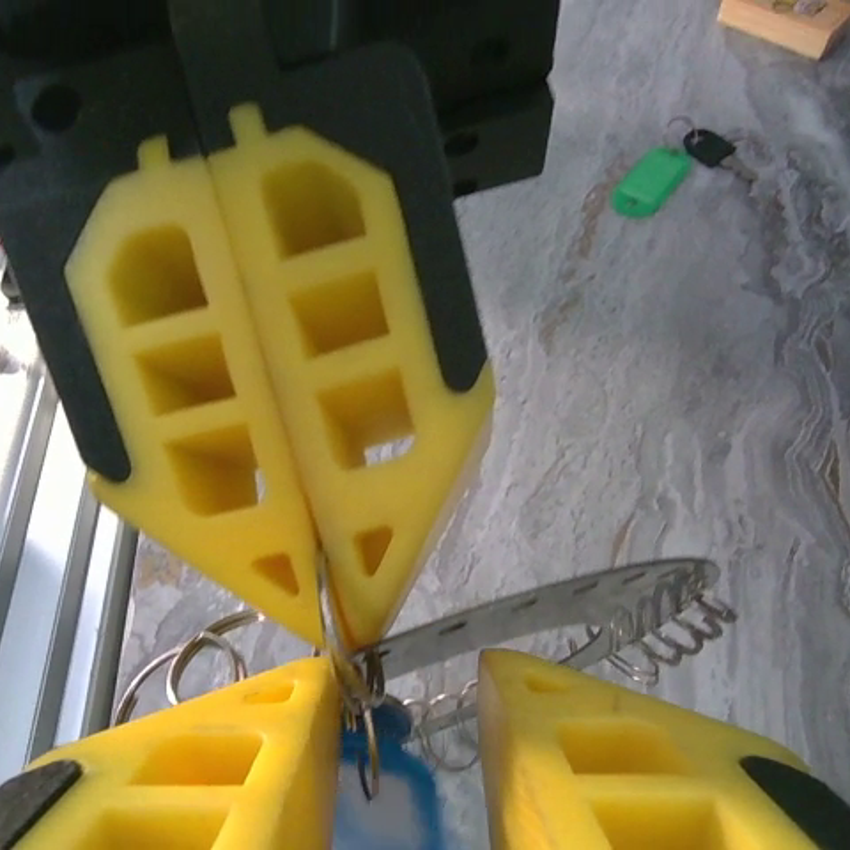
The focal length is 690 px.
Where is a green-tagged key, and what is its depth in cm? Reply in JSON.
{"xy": [661, 169], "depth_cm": 32.4}
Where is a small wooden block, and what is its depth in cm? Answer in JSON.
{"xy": [803, 34], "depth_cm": 34.8}
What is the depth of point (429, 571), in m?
0.247
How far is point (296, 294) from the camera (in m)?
0.078
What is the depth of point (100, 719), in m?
0.236
